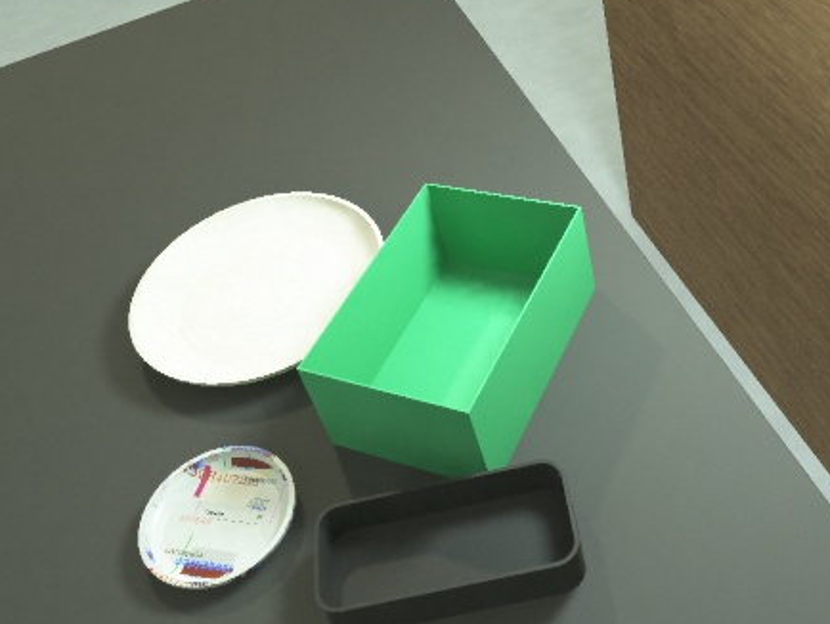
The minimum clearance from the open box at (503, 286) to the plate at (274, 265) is 3 cm.
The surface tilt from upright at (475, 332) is 90 deg.
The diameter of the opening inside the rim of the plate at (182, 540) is 12 cm.
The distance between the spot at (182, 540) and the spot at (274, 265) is 32 cm.
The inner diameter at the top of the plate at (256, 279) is 25 cm.
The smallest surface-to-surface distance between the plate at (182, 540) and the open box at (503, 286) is 4 cm.
